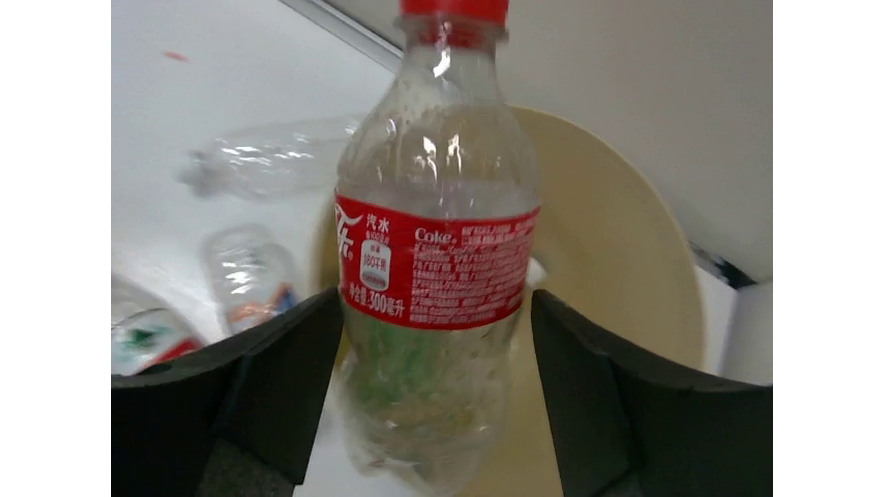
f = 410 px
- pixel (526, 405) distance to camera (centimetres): 34.1
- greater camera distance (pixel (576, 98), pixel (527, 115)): pixel (576, 98)
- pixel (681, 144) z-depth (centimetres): 47.9
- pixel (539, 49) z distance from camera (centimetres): 46.9
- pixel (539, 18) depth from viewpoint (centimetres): 43.8
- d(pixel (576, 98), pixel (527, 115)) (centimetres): 27.1
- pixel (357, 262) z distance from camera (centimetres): 12.4
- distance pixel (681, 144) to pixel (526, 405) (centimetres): 35.8
